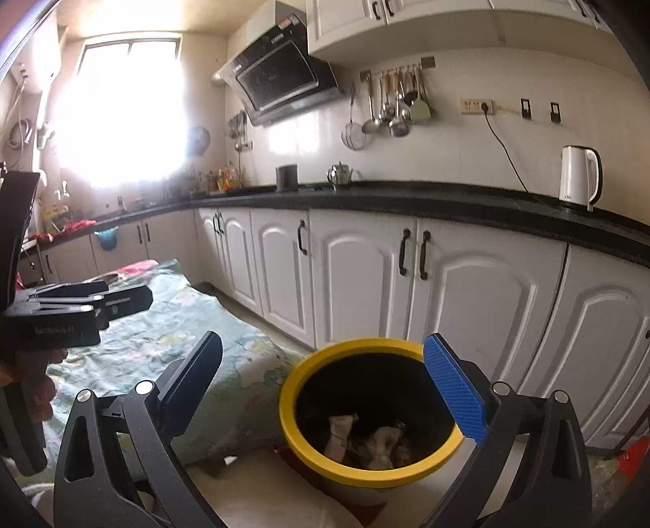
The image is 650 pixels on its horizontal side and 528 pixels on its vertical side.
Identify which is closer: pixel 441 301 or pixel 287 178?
pixel 441 301

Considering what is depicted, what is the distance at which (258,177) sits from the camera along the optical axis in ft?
6.370

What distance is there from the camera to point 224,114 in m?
2.087

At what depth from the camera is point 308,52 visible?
896mm

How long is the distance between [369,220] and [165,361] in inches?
23.84

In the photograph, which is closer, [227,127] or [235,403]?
[235,403]

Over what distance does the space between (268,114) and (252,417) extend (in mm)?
1839

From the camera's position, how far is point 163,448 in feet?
0.137

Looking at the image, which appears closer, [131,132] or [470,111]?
[470,111]

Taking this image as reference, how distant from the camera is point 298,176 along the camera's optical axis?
162.3 centimetres

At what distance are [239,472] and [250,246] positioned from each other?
1.055 metres

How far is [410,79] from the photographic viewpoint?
904 mm

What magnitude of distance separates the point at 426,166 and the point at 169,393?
4.031ft

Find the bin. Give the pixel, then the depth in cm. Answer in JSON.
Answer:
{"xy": [308, 446], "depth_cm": 23.2}

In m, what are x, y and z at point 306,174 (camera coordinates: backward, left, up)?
(-1.571, 0.106, 0.609)

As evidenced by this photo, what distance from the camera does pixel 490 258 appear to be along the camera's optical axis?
481 mm

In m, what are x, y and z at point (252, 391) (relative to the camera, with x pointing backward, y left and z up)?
(-0.300, 0.095, -0.171)

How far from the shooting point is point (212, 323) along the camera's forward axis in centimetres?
40.6
